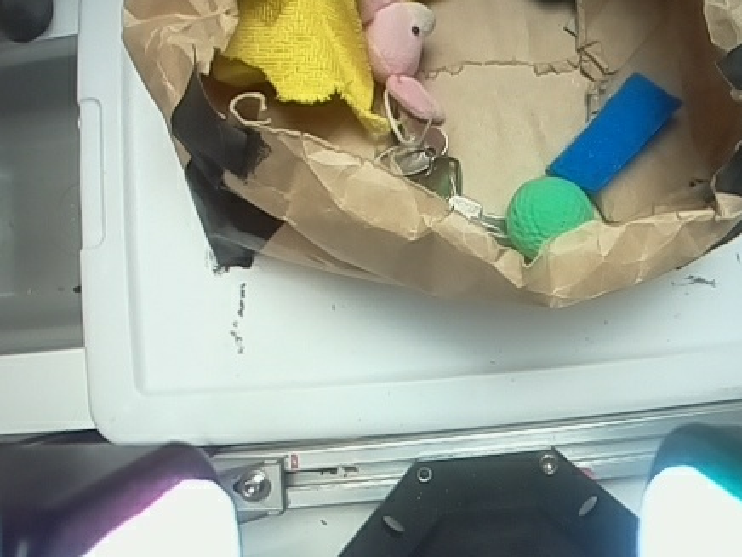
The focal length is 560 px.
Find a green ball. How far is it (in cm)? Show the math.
Location: (550, 215)
Edge pixels: (506, 236), (579, 189)
Size in the image = √((579 - 506)² + (236 - 189)²) = 87 px
Real size ≈ 4.0 cm
Depth = focal length × real size / size in the image = 560 × 4.0 / 87 = 25.7 cm
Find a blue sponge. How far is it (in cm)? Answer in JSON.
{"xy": [613, 133], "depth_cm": 27.5}
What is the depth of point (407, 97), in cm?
27.0
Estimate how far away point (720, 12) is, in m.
0.199
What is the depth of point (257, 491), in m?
0.279
